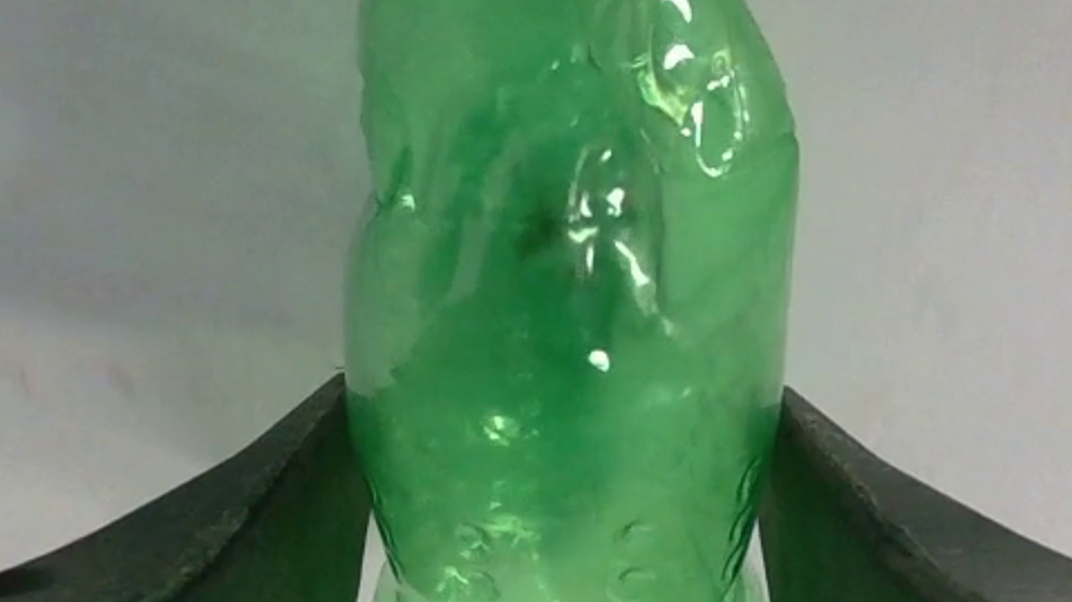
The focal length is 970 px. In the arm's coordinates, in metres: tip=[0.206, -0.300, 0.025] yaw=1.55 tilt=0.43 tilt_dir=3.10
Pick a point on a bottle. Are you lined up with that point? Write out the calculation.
Bottle: at (567, 274)
Going straight down, the gripper lands at: (568, 400)
Gap right in the image: about 0.000 m
Gap up in the image: about 0.040 m
Image right, in the arm's axes = (cos(yaw), sin(yaw)) = (cos(1.55), sin(1.55)) = (0.021, 1.000)
Image up, in the arm's axes = (-sin(yaw), cos(yaw)) = (-1.000, 0.021)
Move = gap right * image right + gap up * image up = 0.000 * (0.021, 1.000) + 0.040 * (-1.000, 0.021) = (-0.040, 0.001) m
New position = tip + move = (0.206, -0.300) + (-0.040, 0.001) = (0.166, -0.299) m
Distance to move = sqrt((-0.040)^2 + 0.001^2) = 0.040 m
Lined up (within 0.02 m)? 0.040 >= 0.02, so no
